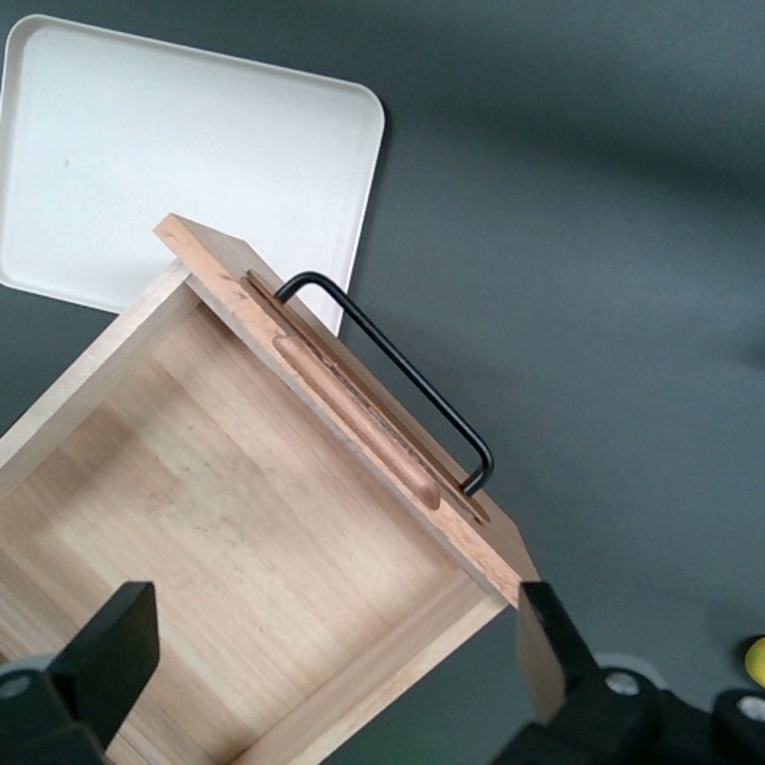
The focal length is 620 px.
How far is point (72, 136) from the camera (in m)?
0.613
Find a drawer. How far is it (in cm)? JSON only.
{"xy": [220, 528], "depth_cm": 44.5}
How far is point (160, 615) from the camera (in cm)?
45.5
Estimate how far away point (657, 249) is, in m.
0.582
